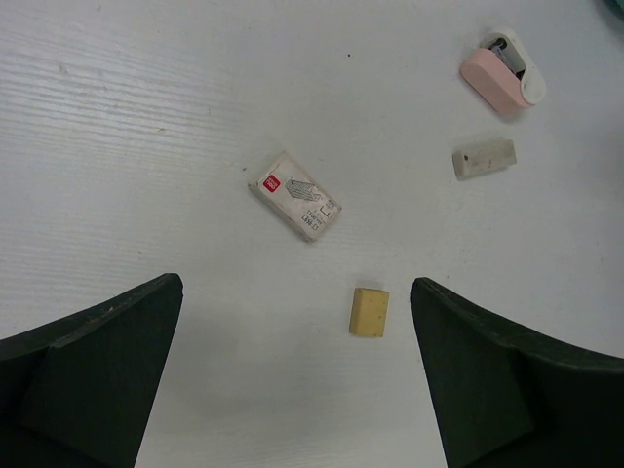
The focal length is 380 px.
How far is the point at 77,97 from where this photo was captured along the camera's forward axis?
0.689 feet

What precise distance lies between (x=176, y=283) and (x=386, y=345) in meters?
0.18

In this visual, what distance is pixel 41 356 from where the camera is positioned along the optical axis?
74mm

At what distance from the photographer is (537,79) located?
29.2 centimetres

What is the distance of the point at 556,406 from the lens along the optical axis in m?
0.06

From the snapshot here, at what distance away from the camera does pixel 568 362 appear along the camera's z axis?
2.65 inches

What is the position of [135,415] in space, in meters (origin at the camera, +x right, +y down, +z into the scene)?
(-0.052, 0.052, 0.112)

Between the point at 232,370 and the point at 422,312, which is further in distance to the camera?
the point at 232,370

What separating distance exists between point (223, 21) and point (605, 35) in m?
0.36

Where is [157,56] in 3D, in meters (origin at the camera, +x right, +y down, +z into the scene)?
(-0.089, -0.109, 0.223)

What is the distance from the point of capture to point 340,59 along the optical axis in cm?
26.3

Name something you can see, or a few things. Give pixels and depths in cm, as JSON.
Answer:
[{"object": "grey-white eraser", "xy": [484, 158], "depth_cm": 29.5}, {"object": "white labelled eraser", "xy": [294, 195], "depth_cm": 23.9}, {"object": "tan eraser", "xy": [369, 312], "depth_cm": 26.4}]

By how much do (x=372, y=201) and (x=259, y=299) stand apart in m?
0.11

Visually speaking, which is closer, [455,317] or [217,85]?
[455,317]

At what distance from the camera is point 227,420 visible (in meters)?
0.24

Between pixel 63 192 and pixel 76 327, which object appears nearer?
pixel 76 327

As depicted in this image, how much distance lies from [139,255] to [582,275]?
379 millimetres

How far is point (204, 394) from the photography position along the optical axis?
0.24 metres
